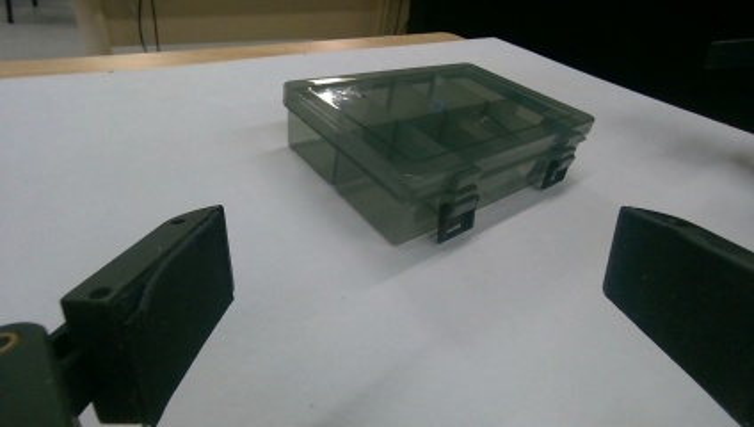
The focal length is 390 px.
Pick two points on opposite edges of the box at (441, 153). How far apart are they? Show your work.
True size ≈ 20.2 cm
Edge pixels: (312, 166), (583, 139)
Size in pixels = √((583 - 312)² + (166 - 139)²) = 272 px
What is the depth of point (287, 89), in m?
0.253
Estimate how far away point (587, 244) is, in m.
0.248
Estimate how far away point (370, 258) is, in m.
0.208
